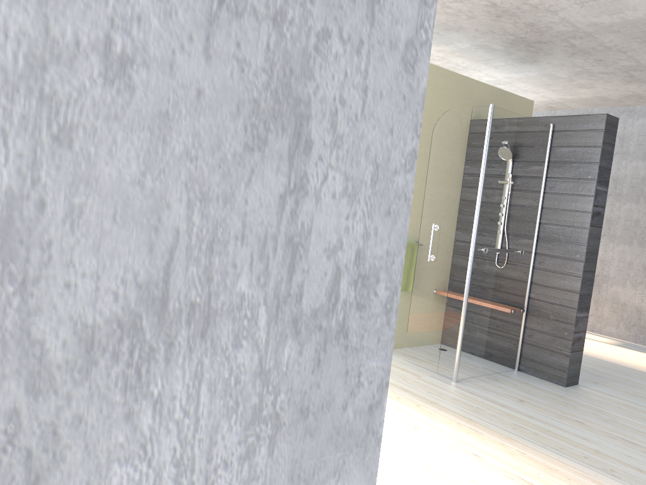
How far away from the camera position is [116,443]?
208 millimetres

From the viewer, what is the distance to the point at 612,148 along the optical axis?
4.37 metres

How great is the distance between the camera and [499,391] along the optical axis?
13.5 feet

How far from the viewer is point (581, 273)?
4.35 meters

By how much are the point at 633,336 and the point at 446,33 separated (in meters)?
4.26

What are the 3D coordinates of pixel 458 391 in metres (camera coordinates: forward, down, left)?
(4.02, 1.07, -0.98)

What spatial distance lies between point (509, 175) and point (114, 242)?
439cm

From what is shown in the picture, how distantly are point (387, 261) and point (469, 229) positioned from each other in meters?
4.02

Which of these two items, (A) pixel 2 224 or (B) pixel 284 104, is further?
(B) pixel 284 104

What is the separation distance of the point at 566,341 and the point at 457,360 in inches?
37.4

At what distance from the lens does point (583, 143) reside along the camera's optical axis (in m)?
4.38

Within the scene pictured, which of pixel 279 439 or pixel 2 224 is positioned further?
pixel 279 439

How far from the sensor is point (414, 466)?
2769mm

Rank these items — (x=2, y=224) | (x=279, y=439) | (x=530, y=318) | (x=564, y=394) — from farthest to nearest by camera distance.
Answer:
(x=530, y=318), (x=564, y=394), (x=279, y=439), (x=2, y=224)

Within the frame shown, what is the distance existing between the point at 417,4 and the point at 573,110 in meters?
7.82

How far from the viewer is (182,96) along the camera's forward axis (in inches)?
8.1

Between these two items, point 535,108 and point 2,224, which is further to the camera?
point 535,108

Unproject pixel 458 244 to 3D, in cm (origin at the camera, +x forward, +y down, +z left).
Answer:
(423, 1, -102)

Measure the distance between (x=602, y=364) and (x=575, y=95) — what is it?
3.07m

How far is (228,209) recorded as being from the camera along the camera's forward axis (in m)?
0.22

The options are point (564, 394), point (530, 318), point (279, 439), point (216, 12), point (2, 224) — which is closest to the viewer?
point (2, 224)

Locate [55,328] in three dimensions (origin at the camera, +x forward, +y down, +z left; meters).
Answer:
(0.19, 0.03, 0.09)

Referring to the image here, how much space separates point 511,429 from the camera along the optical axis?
3.40 meters
